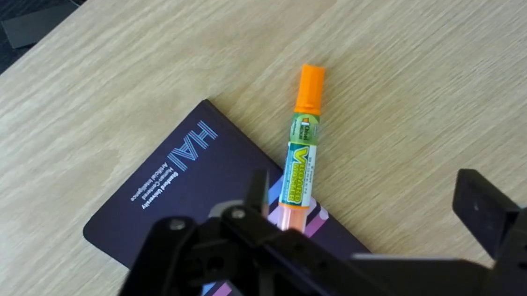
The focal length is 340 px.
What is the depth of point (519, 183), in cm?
28.5
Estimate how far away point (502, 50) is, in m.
0.26
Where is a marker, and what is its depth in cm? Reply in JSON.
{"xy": [296, 189], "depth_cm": 23.7}
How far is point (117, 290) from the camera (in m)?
0.27
